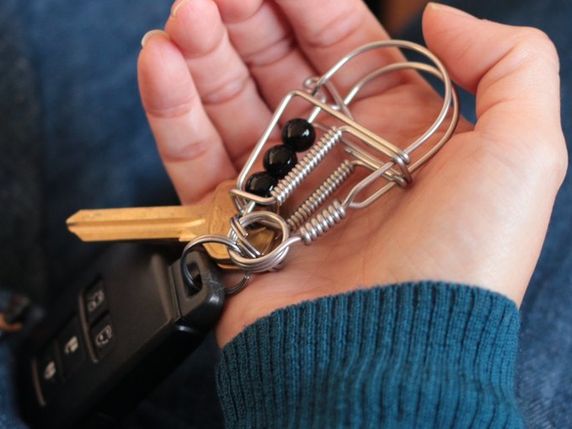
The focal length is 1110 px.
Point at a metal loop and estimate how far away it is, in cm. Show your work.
Position in the image: (212, 240)
Edges: (184, 247), (250, 277)
Size in the image = sqrt((250 - 184)^2 + (277 - 247)^2) = 72 px
Physical size: about 1.9 cm
Distance = focal length * physical size / size in the image = 1110 * 1.9 / 72 = 29.3 cm
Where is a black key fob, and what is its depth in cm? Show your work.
Position in the image: (114, 340)
Edges: (30, 424), (204, 252)
Size in the image = sqrt((204 - 30)^2 + (424 - 252)^2) = 245 px
Physical size: about 6.5 cm
Distance = focal length * physical size / size in the image = 1110 * 6.5 / 245 = 29.4 cm
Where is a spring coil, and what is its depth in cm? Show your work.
Position in the image: (306, 165)
Edges: (275, 199), (339, 129)
Size in the image = sqrt((339 - 275)^2 + (199 - 129)^2) = 95 px
Physical size: about 2.5 cm
Distance = focal length * physical size / size in the image = 1110 * 2.5 / 95 = 29.2 cm
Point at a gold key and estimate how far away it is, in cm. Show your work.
Position in the image: (166, 222)
Edges: (66, 222), (269, 229)
Size in the image = sqrt((269 - 66)^2 + (229 - 222)^2) = 203 px
Physical size: about 5.4 cm
Distance = focal length * physical size / size in the image = 1110 * 5.4 / 203 = 29.5 cm
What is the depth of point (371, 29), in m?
0.322
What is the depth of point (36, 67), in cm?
35.9
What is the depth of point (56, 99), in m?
0.357
